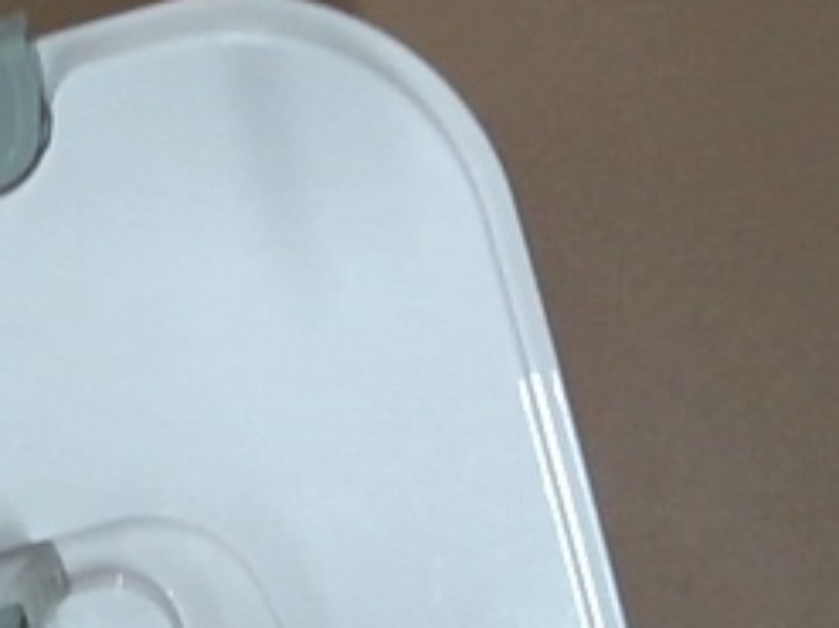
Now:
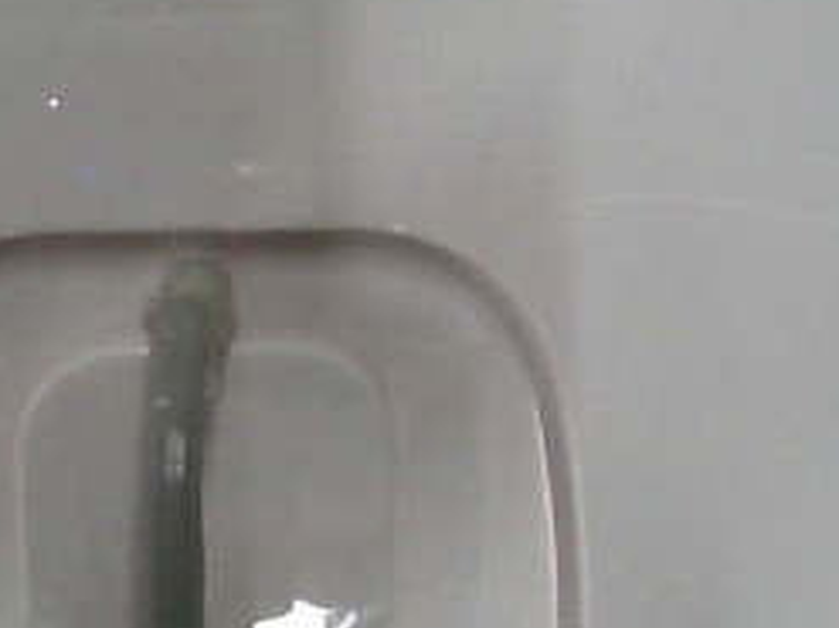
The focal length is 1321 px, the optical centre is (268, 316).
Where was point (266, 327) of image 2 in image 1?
[84, 587]
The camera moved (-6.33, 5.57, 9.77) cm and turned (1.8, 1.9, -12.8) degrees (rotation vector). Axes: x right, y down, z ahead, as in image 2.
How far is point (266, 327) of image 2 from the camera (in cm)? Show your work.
Match in image 1: (84, 587)
Lens distortion: small
Without the rotation = (84, 587) rotated by (-1.8, -1.9, 12.8) degrees = (-23, 579)
Disparity in x = -23 − 266 = -289 px
Pixels from centre = -23 − 268 = -291 px
Depth = (focal length × move right − pixels from centre × move ahead) ÷ disparity = (1321 × (-6.33) − (-291) × 9.77) ÷ (-289) = (-8361.93 − (-2843.07)) ÷ (-289) = -5518.86 ÷ (-289) = 19.1 cm
